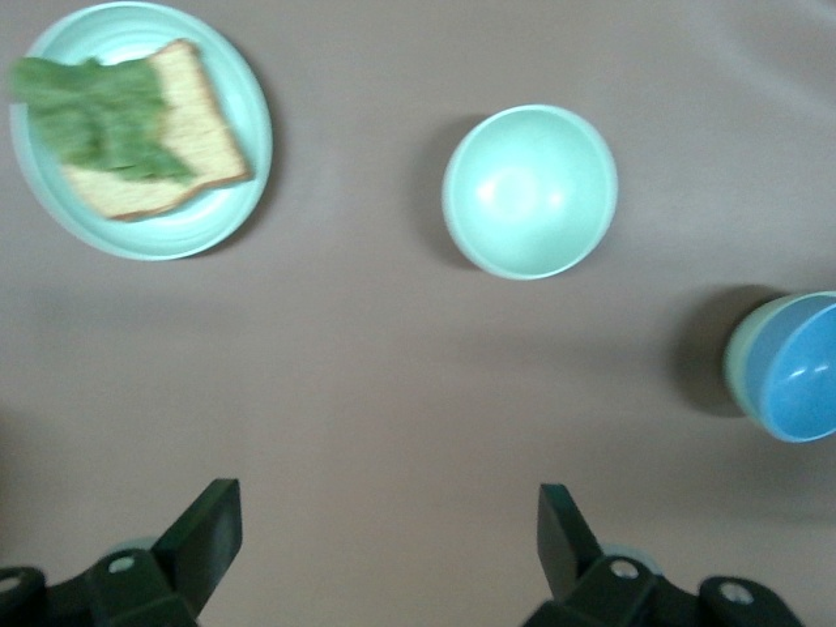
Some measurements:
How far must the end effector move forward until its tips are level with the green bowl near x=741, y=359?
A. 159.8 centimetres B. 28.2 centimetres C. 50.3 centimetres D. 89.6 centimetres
B.
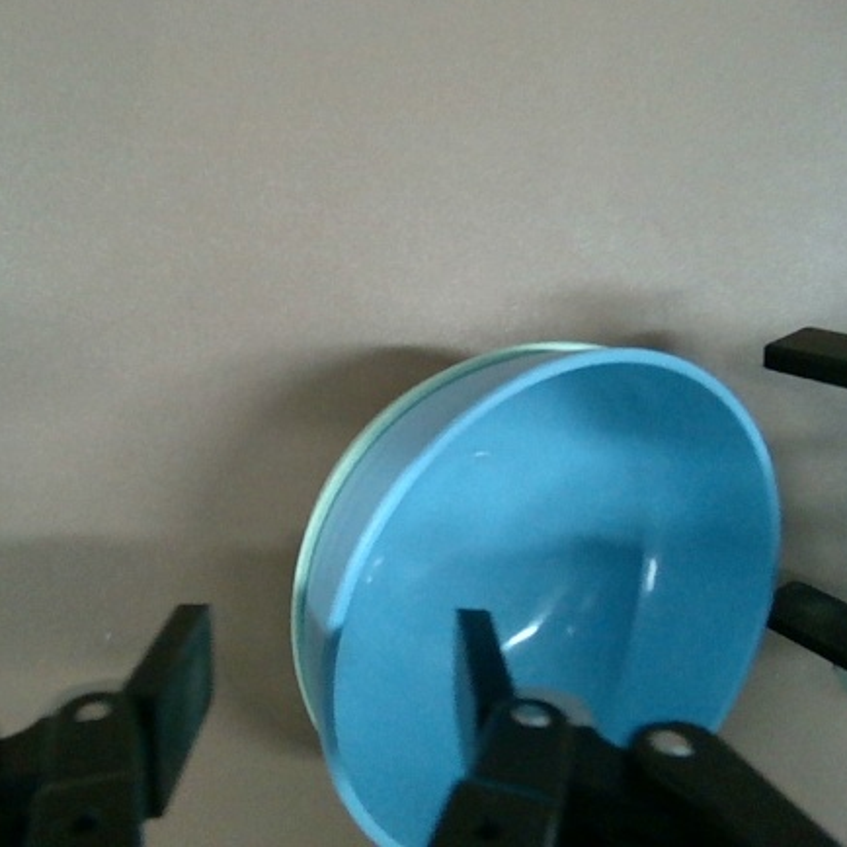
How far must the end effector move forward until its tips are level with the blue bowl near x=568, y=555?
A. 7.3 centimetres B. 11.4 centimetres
A.
